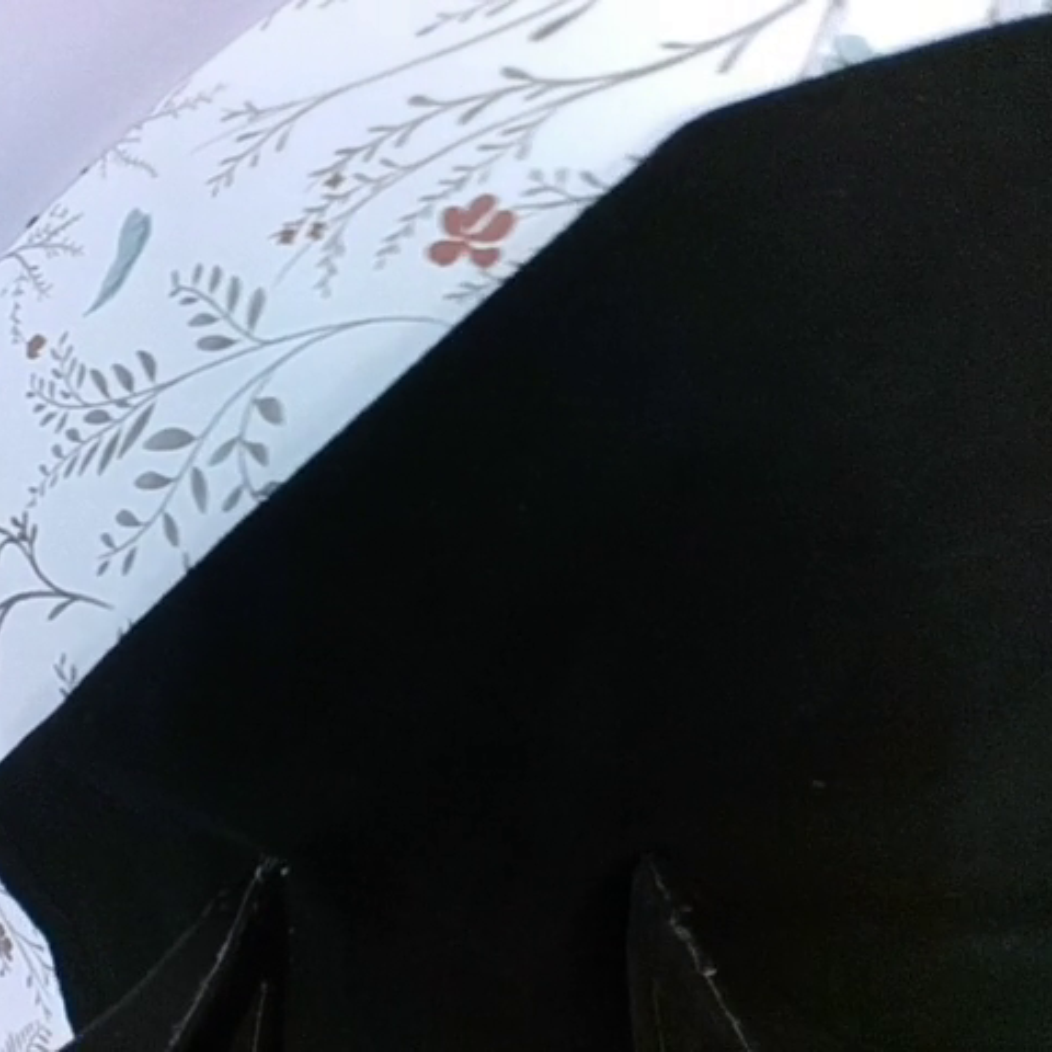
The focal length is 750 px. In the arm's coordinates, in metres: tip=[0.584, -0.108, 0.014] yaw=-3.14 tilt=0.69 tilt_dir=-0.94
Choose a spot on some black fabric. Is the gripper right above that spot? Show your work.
Black fabric: at (737, 559)
Spot straight below the gripper: (481, 876)
Gap right in the picture ≈ 0.035 m
Gap up in the picture ≈ 0.046 m
Picture right, in the arm's axes = (cos(yaw), sin(yaw)) = (cos(-3.14), sin(-3.14)) = (-1.000, -0.002)
Picture up, in the arm's axes = (-sin(yaw), cos(yaw)) = (0.002, -1.000)
Move = gap right · picture right + gap up · picture up = 0.035 · (-1.000, -0.002) + 0.046 · (0.002, -1.000) = (-0.035, -0.046) m
Goal = tip + move = (0.584, -0.108) + (-0.035, -0.046) = (0.549, -0.154) m
Distance to move = √((-0.035)² + (-0.046)²) = 0.058 m
Lined up (within 0.02 m)? 0.058 ≥ 0.02, so no
